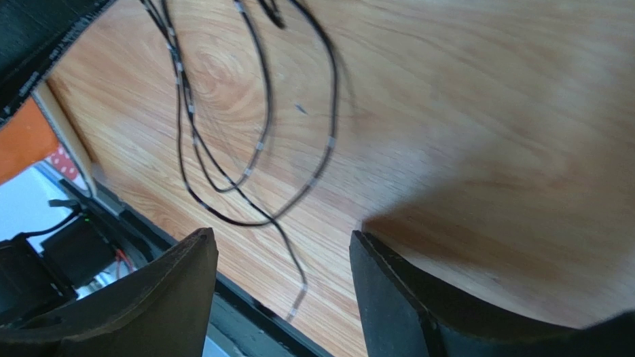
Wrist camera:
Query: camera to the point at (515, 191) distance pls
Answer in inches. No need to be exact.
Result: 4
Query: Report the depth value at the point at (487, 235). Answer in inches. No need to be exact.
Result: 4
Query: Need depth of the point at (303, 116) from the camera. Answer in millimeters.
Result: 134
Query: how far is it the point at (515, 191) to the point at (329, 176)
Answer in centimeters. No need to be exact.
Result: 6
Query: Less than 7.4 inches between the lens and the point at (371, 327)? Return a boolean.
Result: true
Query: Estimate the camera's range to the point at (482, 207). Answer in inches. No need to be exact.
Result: 4
